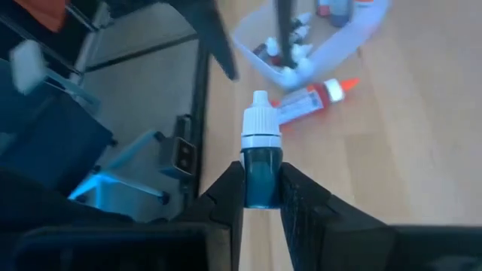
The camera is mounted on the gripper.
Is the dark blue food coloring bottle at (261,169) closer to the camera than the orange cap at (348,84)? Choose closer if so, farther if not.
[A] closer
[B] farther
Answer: [A] closer
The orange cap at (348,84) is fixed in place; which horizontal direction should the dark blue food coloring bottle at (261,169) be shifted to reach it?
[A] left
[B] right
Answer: [B] right
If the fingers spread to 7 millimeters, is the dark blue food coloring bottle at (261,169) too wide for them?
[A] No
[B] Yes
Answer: [B] Yes
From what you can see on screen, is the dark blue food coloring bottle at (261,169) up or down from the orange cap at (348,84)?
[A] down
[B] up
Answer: [A] down
